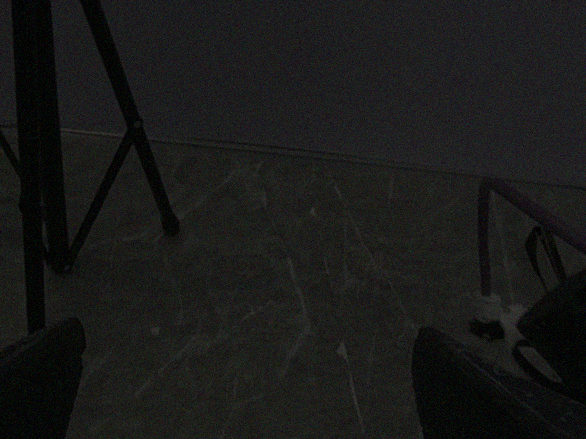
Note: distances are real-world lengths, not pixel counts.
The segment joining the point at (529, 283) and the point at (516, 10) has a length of 0.312 m.
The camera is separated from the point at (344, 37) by 0.678 m.
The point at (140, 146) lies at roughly 0.496 m from the camera.
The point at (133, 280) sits 0.546 m from the camera.
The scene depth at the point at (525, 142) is 0.807 m.
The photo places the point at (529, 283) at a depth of 0.676 m.
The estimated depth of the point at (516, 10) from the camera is 0.677 m.
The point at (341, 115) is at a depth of 0.749 m.
